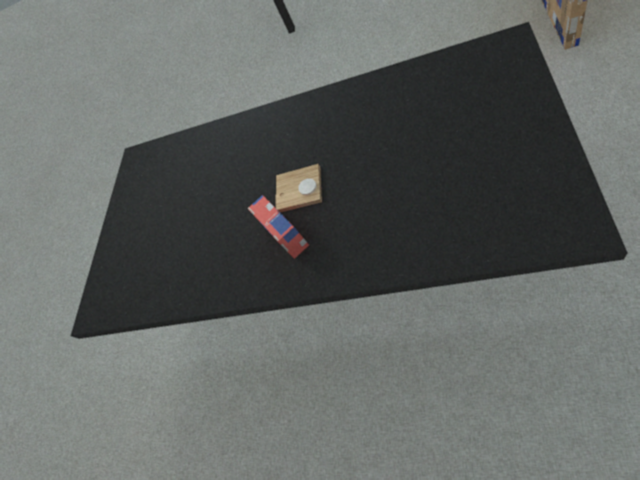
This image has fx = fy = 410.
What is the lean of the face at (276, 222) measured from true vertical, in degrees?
90
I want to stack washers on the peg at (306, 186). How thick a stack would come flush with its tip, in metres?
0.006
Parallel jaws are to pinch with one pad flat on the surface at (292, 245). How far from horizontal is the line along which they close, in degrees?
0
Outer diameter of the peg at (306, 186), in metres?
0.042
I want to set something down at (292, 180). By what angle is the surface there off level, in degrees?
0
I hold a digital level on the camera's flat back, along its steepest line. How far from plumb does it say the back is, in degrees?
55
